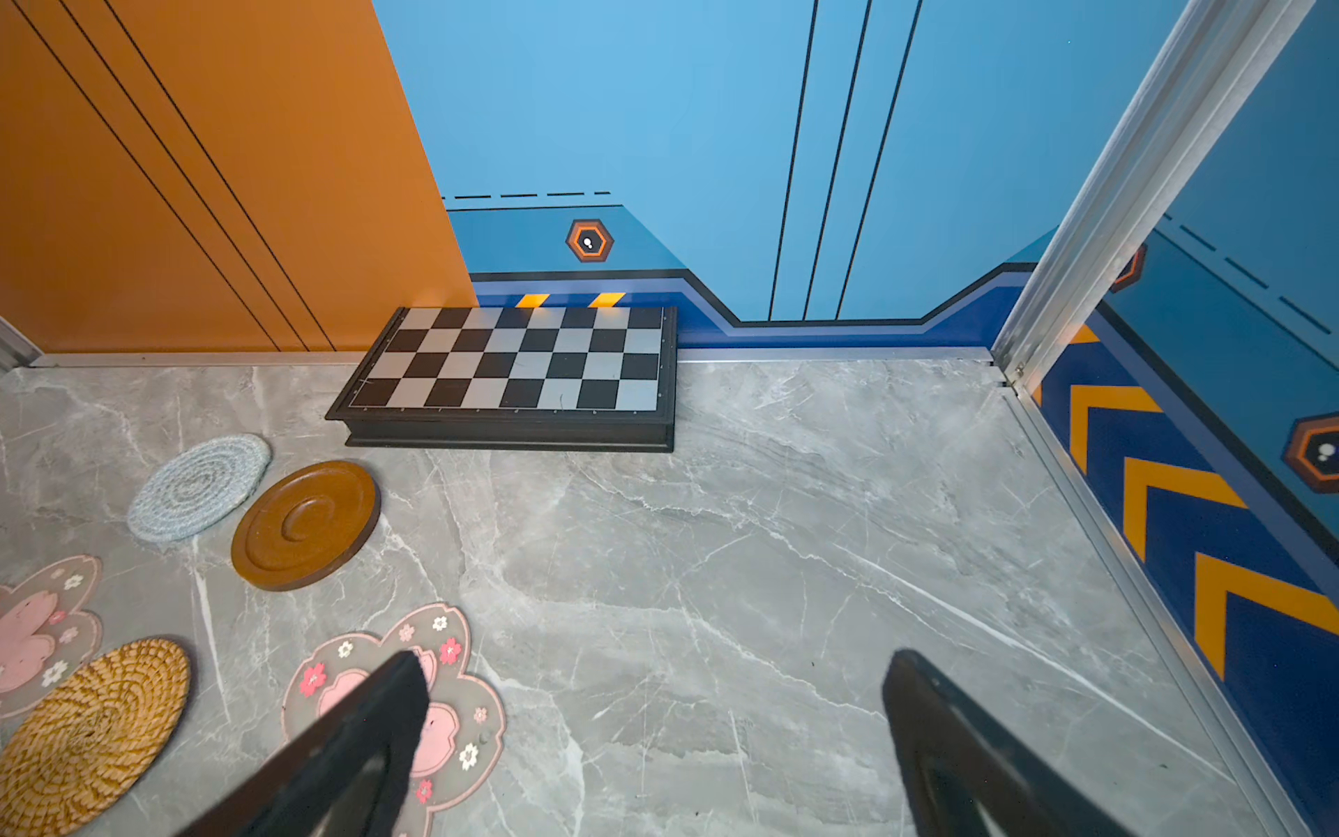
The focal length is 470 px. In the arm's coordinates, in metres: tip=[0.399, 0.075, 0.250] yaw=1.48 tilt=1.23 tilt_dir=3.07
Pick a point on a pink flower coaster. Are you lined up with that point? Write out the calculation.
Pink flower coaster: at (457, 751)
Spot straight below the gripper: (673, 806)
Offset right in the image: about -0.131 m
Offset up in the image: about 0.026 m
Image right, in the arm's axes = (cos(yaw), sin(yaw)) = (cos(1.48), sin(1.48)) = (0.091, 0.996)
Image up, in the arm's axes = (-sin(yaw), cos(yaw)) = (-0.996, 0.091)
Move = offset right * image right + offset up * image up = -0.131 * (0.091, 0.996) + 0.026 * (-0.996, 0.091) = (-0.038, -0.128) m
New position = tip + move = (0.399, 0.075) + (-0.038, -0.128) = (0.361, -0.053) m
Distance to move = sqrt((-0.038)^2 + (-0.128)^2) = 0.134 m
Lined up (within 0.02 m)? 0.134 >= 0.02, so no
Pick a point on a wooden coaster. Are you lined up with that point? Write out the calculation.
Wooden coaster: at (309, 524)
Spot straight below the gripper: (673, 806)
Offset right in the image: about -0.298 m
Offset up in the image: about 0.177 m
Image right, in the arm's axes = (cos(yaw), sin(yaw)) = (cos(1.48), sin(1.48)) = (0.091, 0.996)
Image up, in the arm's axes = (-sin(yaw), cos(yaw)) = (-0.996, 0.091)
Move = offset right * image right + offset up * image up = -0.298 * (0.091, 0.996) + 0.177 * (-0.996, 0.091) = (-0.203, -0.281) m
New position = tip + move = (0.399, 0.075) + (-0.203, -0.281) = (0.196, -0.206) m
Distance to move = sqrt((-0.203)^2 + (-0.281)^2) = 0.347 m
Lined up (within 0.02 m)? 0.347 >= 0.02, so no
